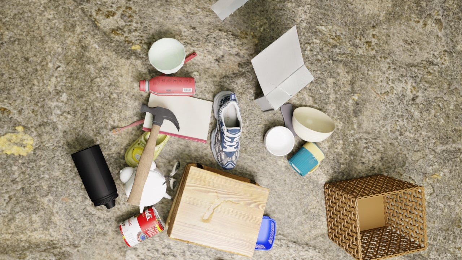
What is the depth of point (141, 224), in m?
1.036
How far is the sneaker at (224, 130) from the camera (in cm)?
109.0
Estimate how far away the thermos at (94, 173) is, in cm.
104.2
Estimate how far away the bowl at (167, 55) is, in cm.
106.4
